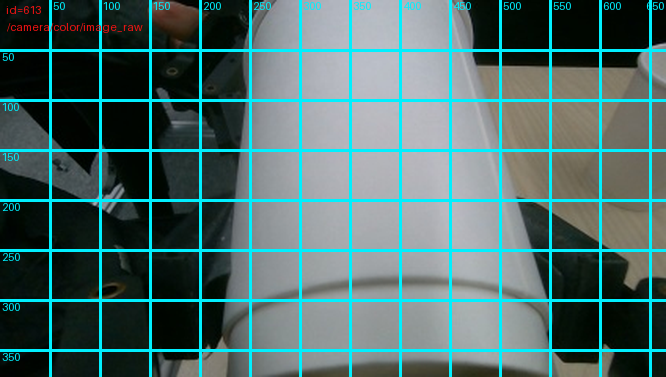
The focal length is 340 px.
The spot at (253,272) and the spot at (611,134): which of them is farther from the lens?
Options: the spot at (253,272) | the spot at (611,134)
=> the spot at (611,134)
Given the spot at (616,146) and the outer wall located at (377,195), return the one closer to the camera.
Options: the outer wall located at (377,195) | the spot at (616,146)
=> the outer wall located at (377,195)
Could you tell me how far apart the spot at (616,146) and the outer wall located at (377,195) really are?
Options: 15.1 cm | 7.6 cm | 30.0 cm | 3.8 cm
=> 30.0 cm
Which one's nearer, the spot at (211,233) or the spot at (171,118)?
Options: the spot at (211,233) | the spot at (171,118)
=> the spot at (211,233)
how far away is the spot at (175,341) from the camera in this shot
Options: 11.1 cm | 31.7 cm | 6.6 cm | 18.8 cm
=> 6.6 cm
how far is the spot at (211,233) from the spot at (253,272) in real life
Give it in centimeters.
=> 1.8 cm
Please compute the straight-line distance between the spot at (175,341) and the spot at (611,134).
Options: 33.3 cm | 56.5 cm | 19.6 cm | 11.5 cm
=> 33.3 cm
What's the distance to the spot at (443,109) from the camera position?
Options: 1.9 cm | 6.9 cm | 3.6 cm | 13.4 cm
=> 6.9 cm
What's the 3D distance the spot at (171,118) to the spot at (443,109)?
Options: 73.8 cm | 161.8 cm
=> 161.8 cm
